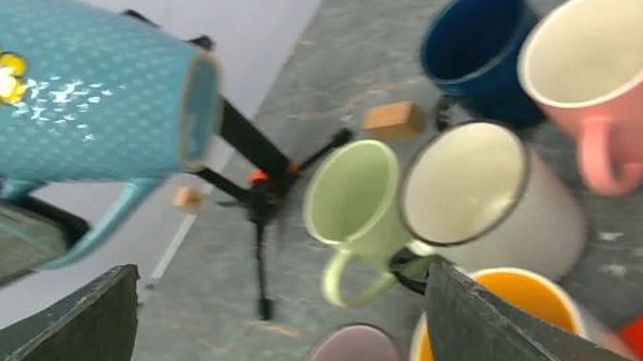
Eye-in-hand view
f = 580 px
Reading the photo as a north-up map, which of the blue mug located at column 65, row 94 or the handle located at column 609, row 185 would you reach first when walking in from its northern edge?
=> the blue mug
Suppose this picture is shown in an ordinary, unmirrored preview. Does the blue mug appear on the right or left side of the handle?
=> left
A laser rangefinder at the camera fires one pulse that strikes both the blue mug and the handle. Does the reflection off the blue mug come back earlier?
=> yes
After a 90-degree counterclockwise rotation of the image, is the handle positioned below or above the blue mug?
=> above
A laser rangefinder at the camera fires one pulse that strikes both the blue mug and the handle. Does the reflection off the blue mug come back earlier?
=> yes
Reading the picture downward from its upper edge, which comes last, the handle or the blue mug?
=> the handle
